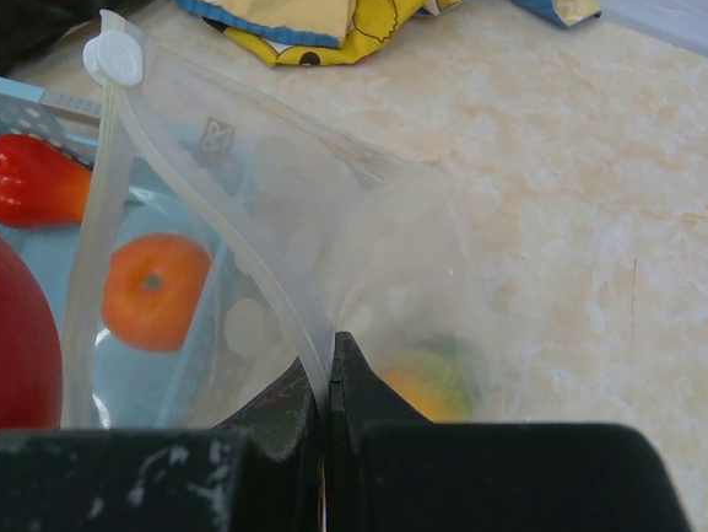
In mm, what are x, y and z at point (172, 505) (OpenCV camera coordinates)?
(-12, 15, 30)

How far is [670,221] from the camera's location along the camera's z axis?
39.8cm

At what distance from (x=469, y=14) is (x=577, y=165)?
177 millimetres

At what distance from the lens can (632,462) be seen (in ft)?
0.11

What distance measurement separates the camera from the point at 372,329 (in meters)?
0.34

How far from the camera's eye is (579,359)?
35.3 centimetres

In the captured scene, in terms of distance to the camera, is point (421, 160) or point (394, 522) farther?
point (421, 160)

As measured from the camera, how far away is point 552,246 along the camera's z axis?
1.253ft

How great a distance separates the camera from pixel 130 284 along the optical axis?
0.931 ft

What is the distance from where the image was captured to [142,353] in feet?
1.07

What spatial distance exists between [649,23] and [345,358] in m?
0.52

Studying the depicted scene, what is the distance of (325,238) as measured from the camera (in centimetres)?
35.6

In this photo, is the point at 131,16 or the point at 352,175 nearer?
the point at 352,175

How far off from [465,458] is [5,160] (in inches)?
14.62

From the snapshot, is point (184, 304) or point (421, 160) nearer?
point (184, 304)

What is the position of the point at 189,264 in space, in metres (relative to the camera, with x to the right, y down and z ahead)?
(-0.102, -0.001, 0.296)

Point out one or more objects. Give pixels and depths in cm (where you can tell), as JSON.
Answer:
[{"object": "yellow-green fruit", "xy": [437, 388], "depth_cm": 32.9}, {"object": "clear zip-top bag", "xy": [369, 247]}, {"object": "white slider", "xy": [112, 57]}]

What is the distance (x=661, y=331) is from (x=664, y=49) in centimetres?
27.7
